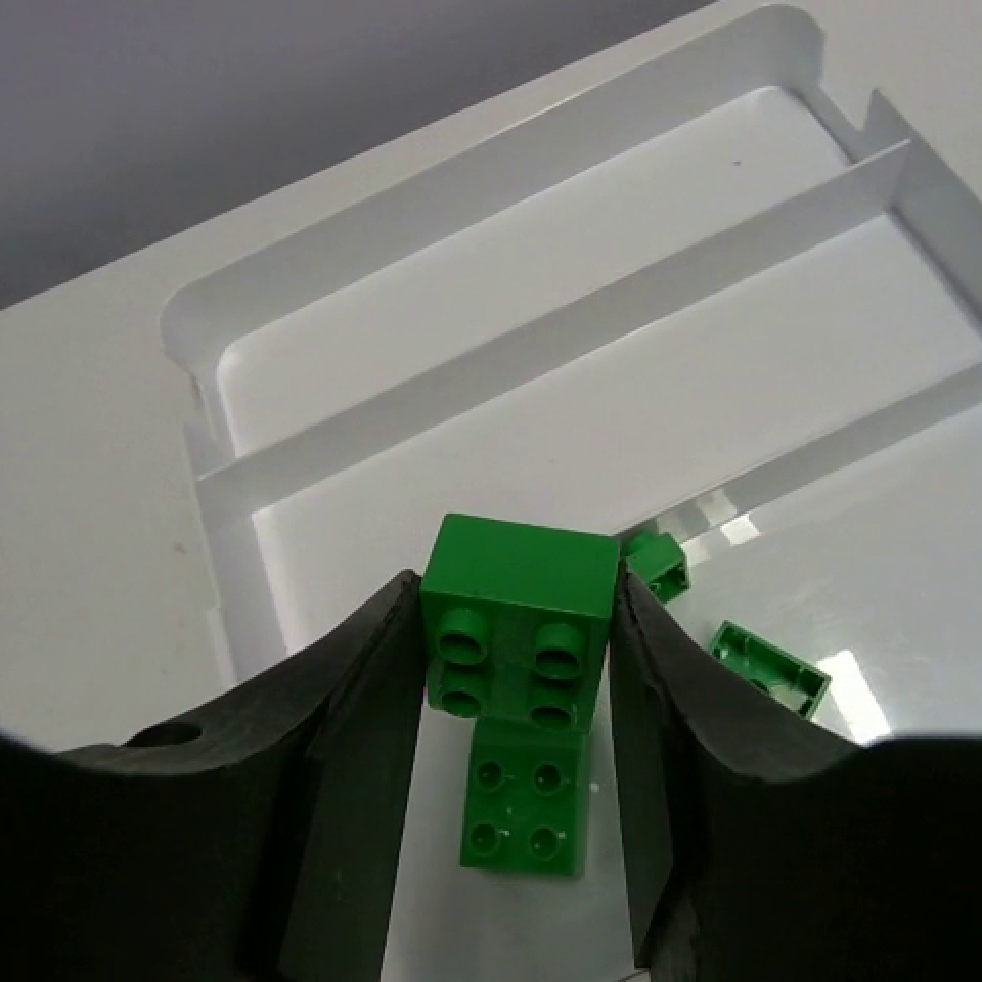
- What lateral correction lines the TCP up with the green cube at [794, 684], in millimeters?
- Close to 72 millimeters to the right.
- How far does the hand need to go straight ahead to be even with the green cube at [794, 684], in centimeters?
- 1.8 centimeters.
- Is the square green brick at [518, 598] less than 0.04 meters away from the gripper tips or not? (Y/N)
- Y.
